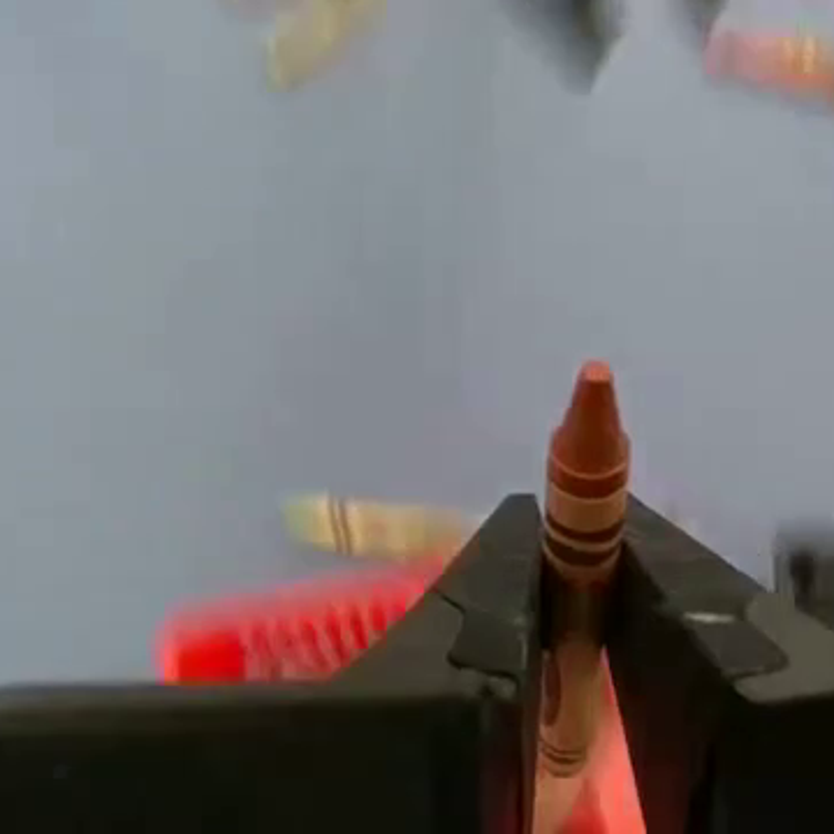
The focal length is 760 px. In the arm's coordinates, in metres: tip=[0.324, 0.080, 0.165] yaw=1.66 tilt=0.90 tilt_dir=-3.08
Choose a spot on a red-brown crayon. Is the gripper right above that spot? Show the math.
Red-brown crayon: at (582, 522)
Where the gripper would land: (566, 545)
Gap right in the image ≈ -0.002 m
Gap up in the image ≈ -0.007 m, after correcting for the viewing angle (in raw pixels, the point is above the landing spot)
Image right, in the arm's axes = (cos(yaw), sin(yaw)) = (cos(1.66), sin(1.66)) = (-0.089, 0.996)
Image up, in the arm's axes = (-sin(yaw), cos(yaw)) = (-0.996, -0.089)
Move = gap right × image right + gap up × image up = -0.002 × (-0.089, 0.996) + (-0.007) × (-0.996, -0.089) = (0.007, -0.001) m
Goal = tip + move = (0.324, 0.080) + (0.007, -0.001) = (0.331, 0.079) m
Distance to move = √(0.007² + (-0.001)²) = 0.007 m
Lined up (within 0.02 m)? 0.007 < 0.02, so yes
